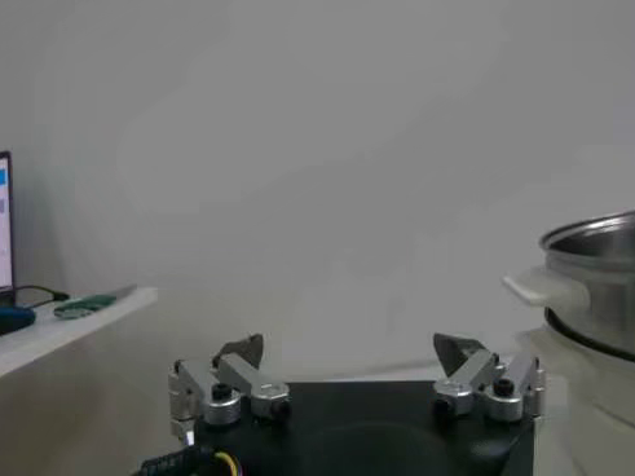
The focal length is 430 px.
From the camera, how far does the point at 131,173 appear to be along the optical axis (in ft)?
2.351

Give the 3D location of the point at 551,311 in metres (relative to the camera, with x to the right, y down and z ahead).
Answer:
(0.223, 0.069, 0.396)

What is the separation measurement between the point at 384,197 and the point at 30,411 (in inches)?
29.93

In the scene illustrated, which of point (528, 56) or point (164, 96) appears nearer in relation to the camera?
point (528, 56)

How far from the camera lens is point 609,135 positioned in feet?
1.999

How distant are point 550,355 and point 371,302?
0.353 metres

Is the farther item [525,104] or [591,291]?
[525,104]

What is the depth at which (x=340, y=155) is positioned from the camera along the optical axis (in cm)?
66.6

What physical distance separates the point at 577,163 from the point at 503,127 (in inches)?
4.80

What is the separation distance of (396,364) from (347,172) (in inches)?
12.66

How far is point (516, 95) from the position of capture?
619 mm

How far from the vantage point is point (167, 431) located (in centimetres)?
76.3

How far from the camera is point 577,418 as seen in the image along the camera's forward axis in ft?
1.237

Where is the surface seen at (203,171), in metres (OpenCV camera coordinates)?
(-0.185, -0.109, 0.699)

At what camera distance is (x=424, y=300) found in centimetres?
67.8

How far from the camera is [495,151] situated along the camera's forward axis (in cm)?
63.4

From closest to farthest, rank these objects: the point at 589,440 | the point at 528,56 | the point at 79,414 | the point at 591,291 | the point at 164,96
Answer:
the point at 591,291 → the point at 589,440 → the point at 528,56 → the point at 164,96 → the point at 79,414

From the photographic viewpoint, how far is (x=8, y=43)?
2.353ft

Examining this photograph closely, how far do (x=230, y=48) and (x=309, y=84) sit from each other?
13.7 centimetres

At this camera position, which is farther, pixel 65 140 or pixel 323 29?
pixel 65 140

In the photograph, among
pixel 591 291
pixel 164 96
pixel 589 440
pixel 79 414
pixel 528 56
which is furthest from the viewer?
pixel 79 414

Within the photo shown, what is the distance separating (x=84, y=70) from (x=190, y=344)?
1.607 ft

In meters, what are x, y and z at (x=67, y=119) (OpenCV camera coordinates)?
(-0.419, -0.199, 0.720)
